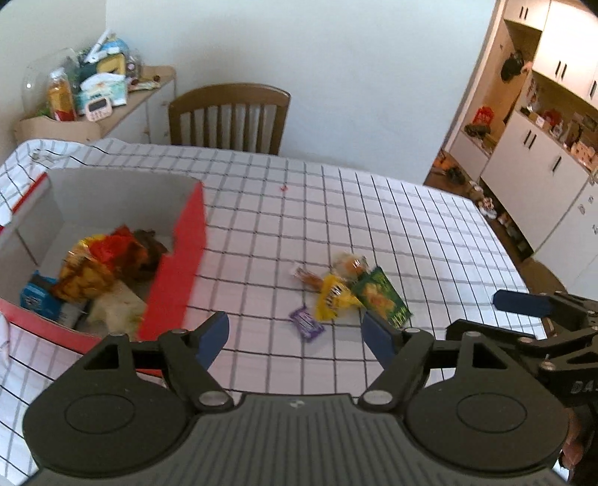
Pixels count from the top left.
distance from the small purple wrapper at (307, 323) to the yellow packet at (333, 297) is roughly 44 mm
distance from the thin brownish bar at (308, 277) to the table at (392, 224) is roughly 223 mm
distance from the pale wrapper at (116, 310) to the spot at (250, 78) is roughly 1041 mm
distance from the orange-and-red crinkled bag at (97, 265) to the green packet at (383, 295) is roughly 329 mm
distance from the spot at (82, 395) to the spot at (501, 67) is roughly 3422 mm
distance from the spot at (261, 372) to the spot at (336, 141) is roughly 1139 mm
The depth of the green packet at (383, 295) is 334 mm.
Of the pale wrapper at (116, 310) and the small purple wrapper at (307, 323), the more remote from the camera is the small purple wrapper.
